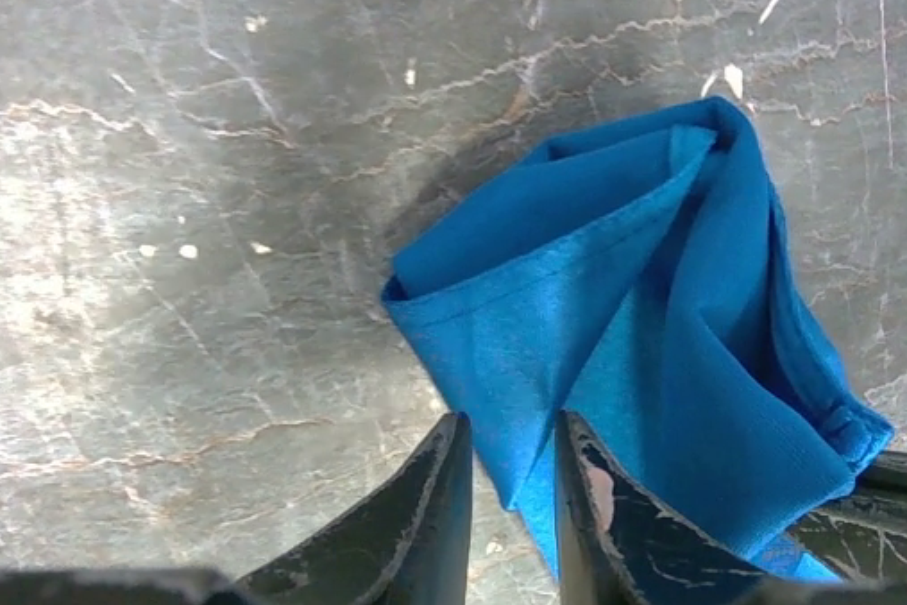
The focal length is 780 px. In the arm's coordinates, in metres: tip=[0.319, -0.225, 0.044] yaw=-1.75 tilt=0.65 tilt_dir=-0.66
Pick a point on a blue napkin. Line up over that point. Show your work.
Blue napkin: pixel (594, 298)
Spot straight below the gripper: (499, 418)
Gap right in the image ≈ 0.017 m
Gap up in the image ≈ 0.025 m
Image right, in the arm's axes = (cos(yaw), sin(yaw)) = (cos(-1.75), sin(-1.75)) = (-0.178, -0.984)
Image up, in the arm's axes = (-sin(yaw), cos(yaw)) = (0.984, -0.178)
Move = gap right * image right + gap up * image up = 0.017 * (-0.178, -0.984) + 0.025 * (0.984, -0.178) = (0.022, -0.021) m
Goal = tip + move = (0.319, -0.225) + (0.022, -0.021) = (0.341, -0.246) m
Length of the move = sqrt(0.022^2 + (-0.021)^2) = 0.030 m
Lined up before the move (within 0.02 m)? 0.030 >= 0.02, so no
